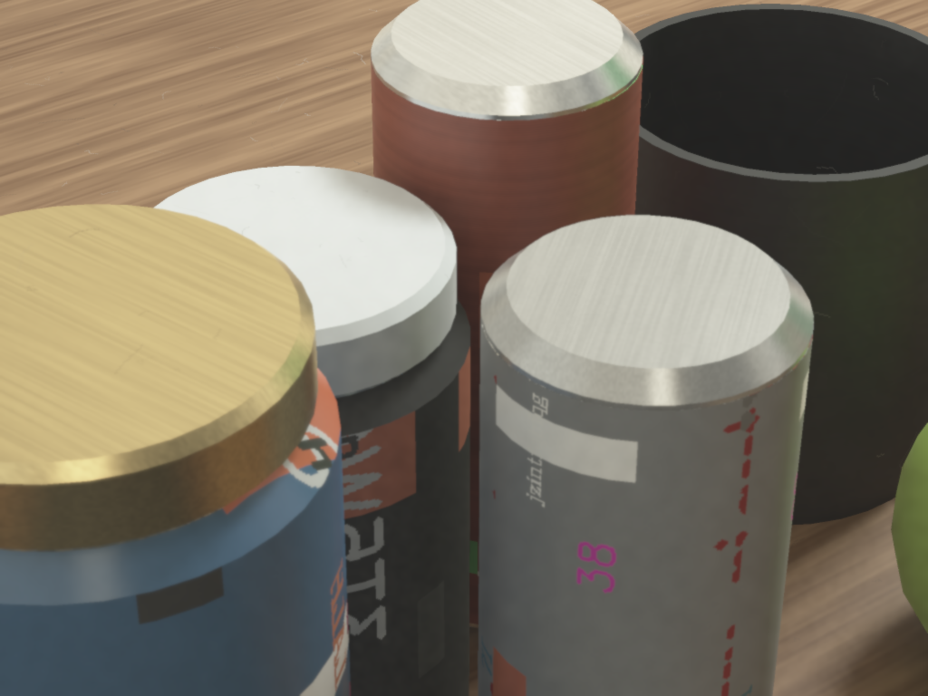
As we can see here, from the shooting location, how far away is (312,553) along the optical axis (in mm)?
311

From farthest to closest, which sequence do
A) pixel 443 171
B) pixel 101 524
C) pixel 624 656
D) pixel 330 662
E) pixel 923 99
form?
pixel 923 99
pixel 443 171
pixel 624 656
pixel 330 662
pixel 101 524

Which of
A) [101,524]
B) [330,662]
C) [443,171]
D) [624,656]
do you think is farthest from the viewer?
[443,171]

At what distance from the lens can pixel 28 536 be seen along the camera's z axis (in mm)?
285

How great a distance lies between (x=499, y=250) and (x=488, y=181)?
0.01 metres

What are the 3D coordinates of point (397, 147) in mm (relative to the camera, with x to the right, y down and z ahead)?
(-13, -39, 414)

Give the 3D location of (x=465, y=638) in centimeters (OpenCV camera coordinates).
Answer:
(0.0, 5.9, 43.5)

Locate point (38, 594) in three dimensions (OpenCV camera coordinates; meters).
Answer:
(-0.057, 0.033, 0.288)

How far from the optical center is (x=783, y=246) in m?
0.46

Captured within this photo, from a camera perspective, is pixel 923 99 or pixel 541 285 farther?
pixel 923 99

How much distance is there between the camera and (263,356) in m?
0.30

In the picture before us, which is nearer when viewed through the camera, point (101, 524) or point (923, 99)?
point (101, 524)

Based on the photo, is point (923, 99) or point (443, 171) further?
point (923, 99)

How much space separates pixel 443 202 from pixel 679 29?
0.422 ft

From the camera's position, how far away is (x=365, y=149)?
0.66 metres

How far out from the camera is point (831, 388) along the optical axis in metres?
0.48

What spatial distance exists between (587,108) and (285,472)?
4.94 inches

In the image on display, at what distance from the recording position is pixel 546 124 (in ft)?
1.31

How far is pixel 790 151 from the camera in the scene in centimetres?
54.4

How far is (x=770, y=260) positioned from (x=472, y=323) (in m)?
0.09

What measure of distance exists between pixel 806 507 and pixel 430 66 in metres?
0.16

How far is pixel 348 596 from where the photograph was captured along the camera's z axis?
1.302ft

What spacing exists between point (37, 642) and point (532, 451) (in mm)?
85
